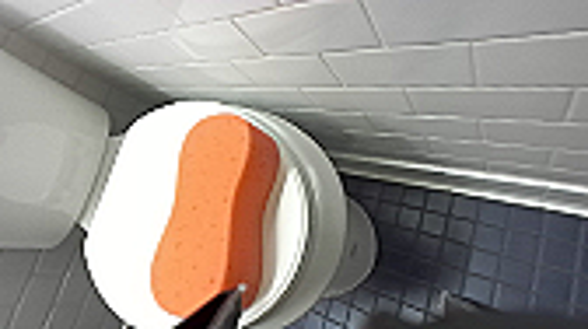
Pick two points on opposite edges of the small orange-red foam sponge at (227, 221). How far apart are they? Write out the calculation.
Real size ~ 10.7 cm
Endpoints: (173, 208), (262, 230)
Apparent size = sqrt((262 - 173)**2 + (230 - 208)**2) = 92 px
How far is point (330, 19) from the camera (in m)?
0.30
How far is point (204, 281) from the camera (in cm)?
30.7
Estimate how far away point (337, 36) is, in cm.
32.4
